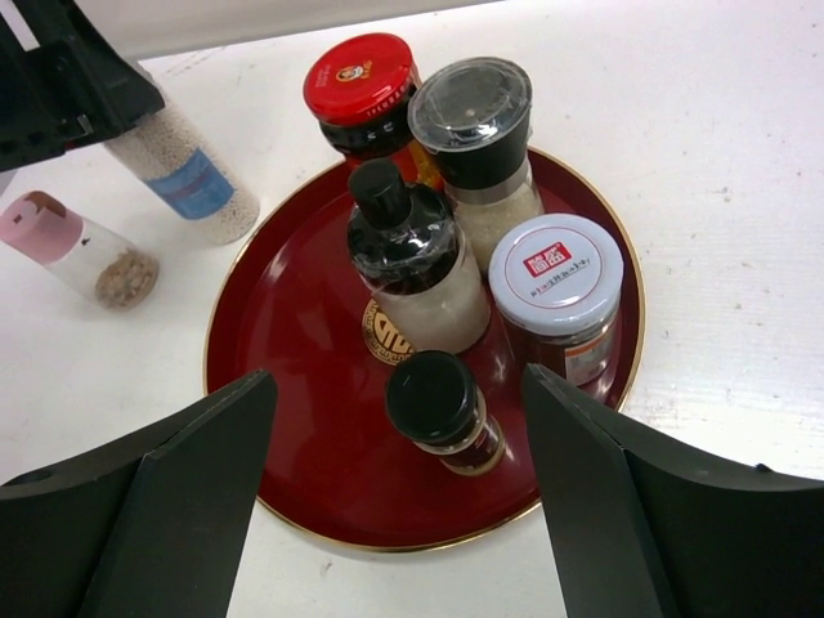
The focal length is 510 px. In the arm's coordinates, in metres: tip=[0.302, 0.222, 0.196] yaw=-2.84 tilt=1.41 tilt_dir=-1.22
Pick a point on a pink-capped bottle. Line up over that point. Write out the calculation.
Pink-capped bottle: at (84, 254)
Spot straight below the gripper: (458, 446)
Offset right in the picture ≈ -0.300 m
Offset up in the picture ≈ 0.188 m
Picture right, in the arm's axes = (cos(yaw), sin(yaw)) = (cos(-2.84), sin(-2.84)) = (-0.955, -0.297)
Picture up, in the arm's axes = (-sin(yaw), cos(yaw)) = (0.297, -0.955)
Move = offset right × picture right + offset up × picture up = -0.300 × (-0.955, -0.297) + 0.188 × (0.297, -0.955) = (0.342, -0.090) m
Target = tip + move = (0.302, 0.222) + (0.342, -0.090) = (0.644, 0.132) m
Distance to move = √(0.342² + (-0.090)²) = 0.354 m
Lined up before moving (within 0.02 m)? 0.354 ≥ 0.02, so no
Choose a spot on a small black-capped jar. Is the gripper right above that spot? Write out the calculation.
Small black-capped jar: at (435, 404)
Spot straight below the gripper: (458, 446)
Offset right in the picture ≈ -0.007 m
Offset up in the picture ≈ 0.016 m
Picture right, in the arm's axes = (cos(yaw), sin(yaw)) = (cos(-2.84), sin(-2.84)) = (-0.955, -0.297)
Picture up, in the arm's axes = (-sin(yaw), cos(yaw)) = (0.297, -0.955)
Move = offset right × picture right + offset up × picture up = -0.007 × (-0.955, -0.297) + 0.016 × (0.297, -0.955) = (0.011, -0.013) m
Target = tip + move = (0.302, 0.222) + (0.011, -0.013) = (0.313, 0.209) m
Distance to move = √(0.011² + (-0.013)²) = 0.017 m
Lined up (within 0.02 m)? 0.017 < 0.02, so yes
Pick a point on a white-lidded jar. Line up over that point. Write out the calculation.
White-lidded jar: at (556, 269)
Spot straight below the gripper: (458, 446)
Offset right in the picture ≈ 0.051 m
Offset up in the picture ≈ 0.077 m
Picture right, in the arm's axes = (cos(yaw), sin(yaw)) = (cos(-2.84), sin(-2.84)) = (-0.955, -0.297)
Picture up, in the arm's axes = (-sin(yaw), cos(yaw)) = (0.297, -0.955)
Move = offset right × picture right + offset up × picture up = 0.051 × (-0.955, -0.297) + 0.077 × (0.297, -0.955) = (-0.026, -0.089) m
Target = tip + move = (0.302, 0.222) + (-0.026, -0.089) = (0.276, 0.133) m
Distance to move = √((-0.026)² + (-0.089)²) = 0.093 m
Lined up before moving (within 0.02 m)? 0.093 ≥ 0.02, so no
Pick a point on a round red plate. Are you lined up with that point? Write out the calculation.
Round red plate: at (296, 316)
Spot straight below the gripper: (458, 446)
Offset right in the picture ≈ -0.140 m
Offset up in the picture ≈ 0.138 m
Picture right, in the arm's axes = (cos(yaw), sin(yaw)) = (cos(-2.84), sin(-2.84)) = (-0.955, -0.297)
Picture up, in the arm's axes = (-sin(yaw), cos(yaw)) = (0.297, -0.955)
Move = offset right × picture right + offset up × picture up = -0.140 × (-0.955, -0.297) + 0.138 × (0.297, -0.955) = (0.175, -0.090) m
Target = tip + move = (0.302, 0.222) + (0.175, -0.090) = (0.477, 0.132) m
Distance to move = √(0.175² + (-0.090)²) = 0.197 m
Lined up (within 0.02 m)? 0.197 ≥ 0.02, so no
